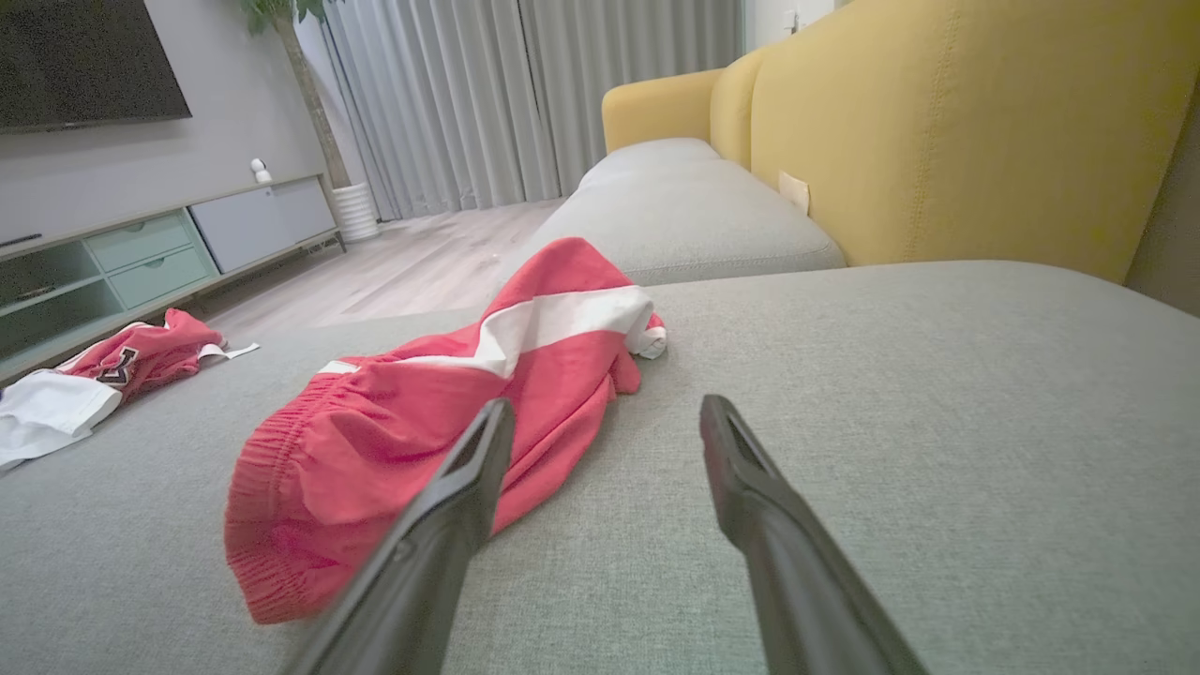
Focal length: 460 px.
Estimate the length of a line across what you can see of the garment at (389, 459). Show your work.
Actual span ≈ 24.8 cm
Endpoints: (226, 549), (654, 316)
Span in the image = √((654 − 226)² + (549 − 316)²) = 487 px
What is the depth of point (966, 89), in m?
0.482
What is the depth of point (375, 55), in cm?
345.4
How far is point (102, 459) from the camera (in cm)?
33.9
